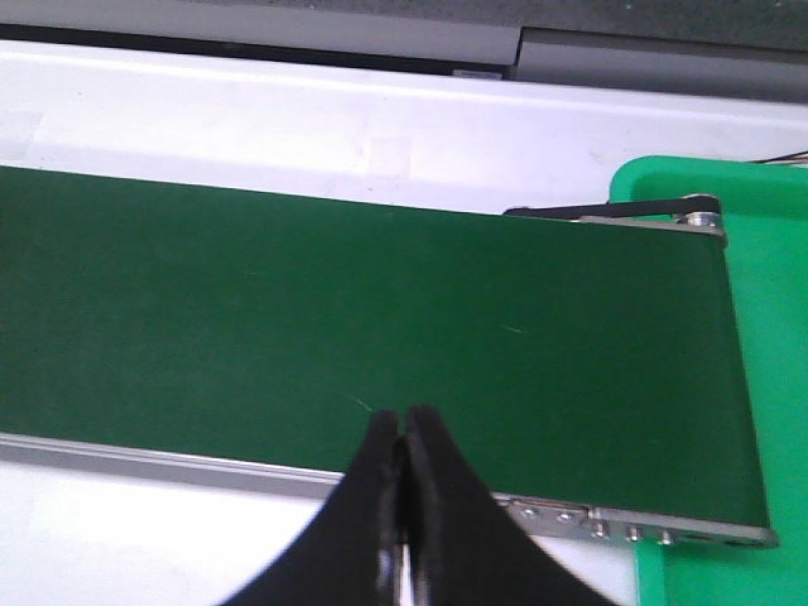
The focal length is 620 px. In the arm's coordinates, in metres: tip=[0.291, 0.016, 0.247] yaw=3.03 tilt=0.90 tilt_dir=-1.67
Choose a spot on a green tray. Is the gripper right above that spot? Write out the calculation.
Green tray: pixel (764, 198)
Where the gripper would land: (424, 572)
Offset right in the image: about 0.229 m
Offset up in the image: about 0.227 m
Image right, in the arm's axes = (cos(yaw), sin(yaw)) = (cos(3.03), sin(3.03)) = (-0.994, 0.111)
Image up, in the arm's axes = (-sin(yaw), cos(yaw)) = (-0.111, -0.994)
Move = offset right * image right + offset up * image up = 0.229 * (-0.994, 0.111) + 0.227 * (-0.111, -0.994) = (-0.253, -0.200) m
Goal = tip + move = (0.291, 0.016) + (-0.253, -0.200) = (0.038, -0.184) m
Distance to move = sqrt((-0.253)^2 + (-0.200)^2) = 0.323 m
Lined up (within 0.02 m)? 0.323 >= 0.02, so no
